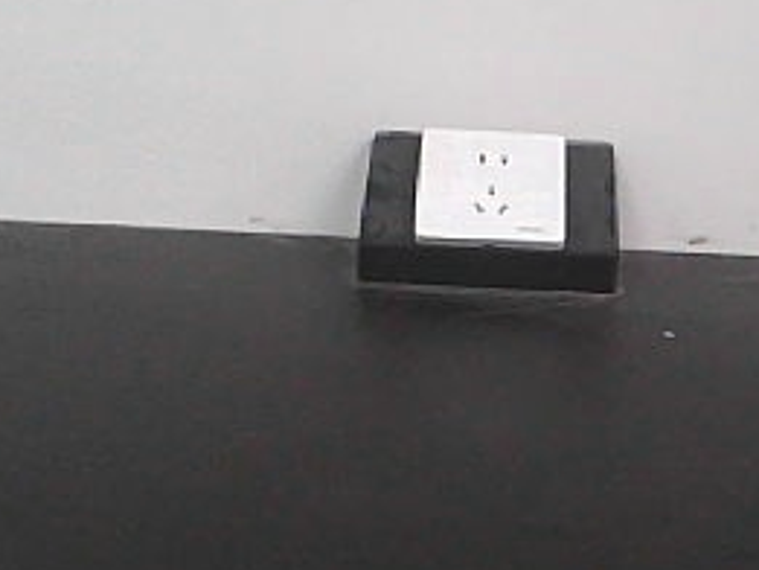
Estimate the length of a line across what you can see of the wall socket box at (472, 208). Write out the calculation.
True span ≈ 13.9 cm
Edges: (364, 204), (613, 215)
Span in the image = √((613 - 364)² + (215 - 204)²) = 249 px
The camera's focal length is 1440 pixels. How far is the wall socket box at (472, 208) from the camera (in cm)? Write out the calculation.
Depth = focal length · true span / span in the image = 1440 · 13.9 / 249 = 80.4 cm
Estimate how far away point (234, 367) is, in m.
0.638
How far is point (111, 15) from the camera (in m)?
0.843
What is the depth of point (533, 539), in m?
0.509
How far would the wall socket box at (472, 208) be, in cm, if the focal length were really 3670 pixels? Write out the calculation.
Depth = focal length · true span / span in the image = 3670 · 13.9 / 249 = 204.9 cm
